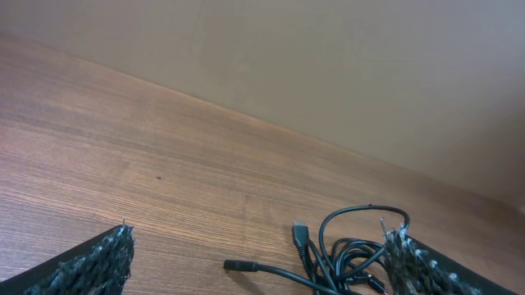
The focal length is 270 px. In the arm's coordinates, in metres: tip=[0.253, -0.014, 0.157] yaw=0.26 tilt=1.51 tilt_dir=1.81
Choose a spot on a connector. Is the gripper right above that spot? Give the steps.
Connector: pixel (299, 229)
Going straight down, the gripper lands: below the image
Offset right in the image ≈ 0.115 m
Offset up in the image ≈ 0.185 m
Image right, in the arm's axes = (cos(yaw), sin(yaw)) = (cos(0.26), sin(0.26)) = (0.966, 0.257)
Image up, in the arm's axes = (-sin(yaw), cos(yaw)) = (-0.257, 0.966)
Move = offset right · image right + offset up · image up = 0.115 · (0.966, 0.257) + 0.185 · (-0.257, 0.966) = (0.064, 0.208) m
Target = tip + move = (0.253, -0.014) + (0.064, 0.208) = (0.317, 0.194) m
Distance to move = √(0.064² + 0.208²) = 0.218 m
Lined up (within 0.02 m)? 0.218 ≥ 0.02, so no
